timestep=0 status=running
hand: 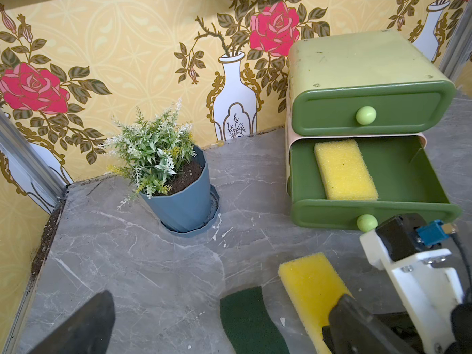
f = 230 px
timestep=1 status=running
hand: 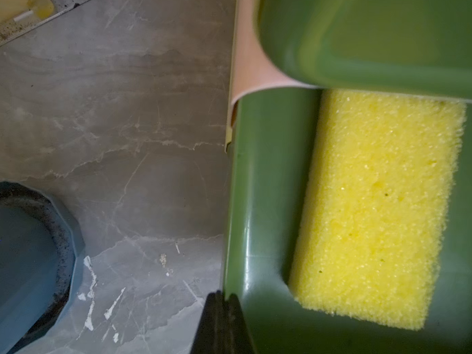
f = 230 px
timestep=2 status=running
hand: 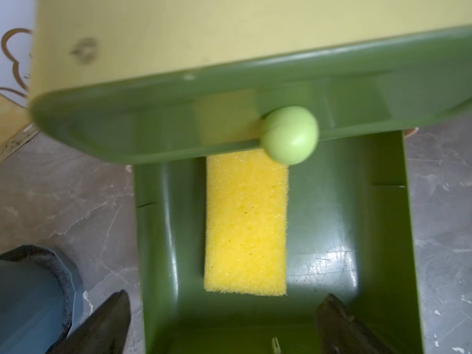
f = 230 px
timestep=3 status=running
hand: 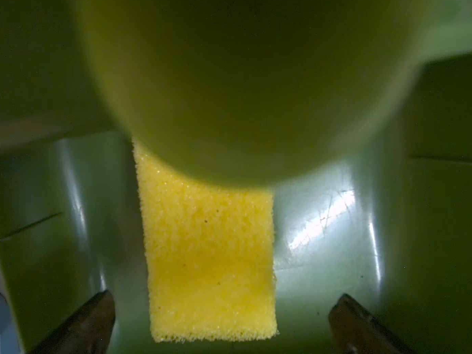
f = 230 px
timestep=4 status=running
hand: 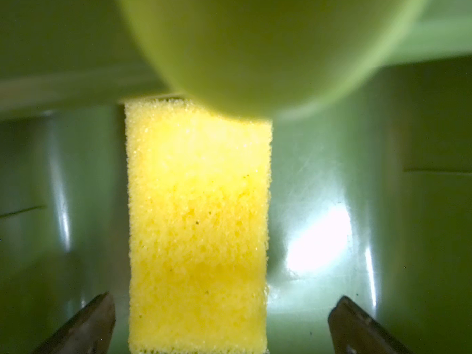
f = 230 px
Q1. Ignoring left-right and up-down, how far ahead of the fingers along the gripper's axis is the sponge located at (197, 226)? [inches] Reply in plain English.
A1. Roughly 0.8 in.

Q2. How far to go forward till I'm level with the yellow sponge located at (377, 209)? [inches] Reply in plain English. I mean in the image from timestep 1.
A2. It's 1.5 in.

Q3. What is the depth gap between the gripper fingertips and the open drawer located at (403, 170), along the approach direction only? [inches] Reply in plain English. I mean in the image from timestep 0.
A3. 9.6 in more.

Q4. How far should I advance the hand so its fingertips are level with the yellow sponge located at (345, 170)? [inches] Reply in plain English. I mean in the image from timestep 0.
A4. The yellow sponge located at (345, 170) is 9.2 in ahead.

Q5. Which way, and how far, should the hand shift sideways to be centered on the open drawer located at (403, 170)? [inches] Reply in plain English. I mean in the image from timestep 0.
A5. Around 10.8 in to the right.

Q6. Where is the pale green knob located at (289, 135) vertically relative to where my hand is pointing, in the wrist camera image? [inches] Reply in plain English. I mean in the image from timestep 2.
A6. Moving 2.4 in up aligns it.

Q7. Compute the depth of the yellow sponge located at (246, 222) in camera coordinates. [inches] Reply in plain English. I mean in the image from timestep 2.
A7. 7.3 in from the camera.

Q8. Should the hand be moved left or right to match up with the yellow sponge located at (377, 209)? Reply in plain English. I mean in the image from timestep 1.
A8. Pretty sure it's right.

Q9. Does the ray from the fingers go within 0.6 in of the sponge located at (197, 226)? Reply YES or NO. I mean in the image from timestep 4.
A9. NO

